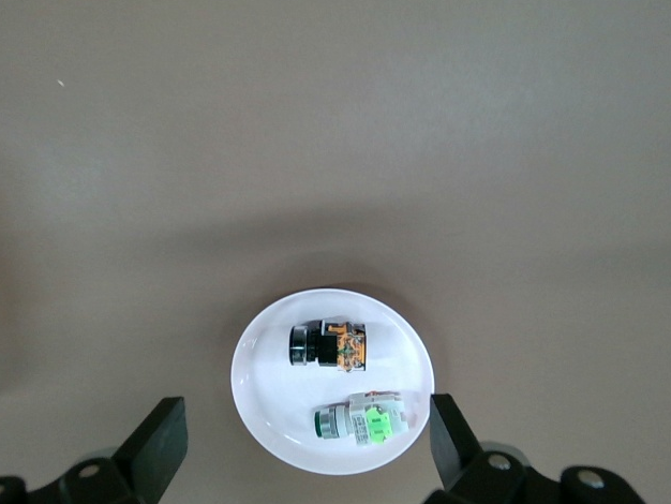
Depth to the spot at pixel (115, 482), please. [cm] 9.9 cm
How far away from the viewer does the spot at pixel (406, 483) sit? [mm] 409 mm
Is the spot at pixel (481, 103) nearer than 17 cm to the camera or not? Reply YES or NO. NO
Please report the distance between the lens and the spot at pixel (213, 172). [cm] 36.3 cm
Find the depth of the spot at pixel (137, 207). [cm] 37.5 cm
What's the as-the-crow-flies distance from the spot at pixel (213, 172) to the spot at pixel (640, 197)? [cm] 35.8 cm
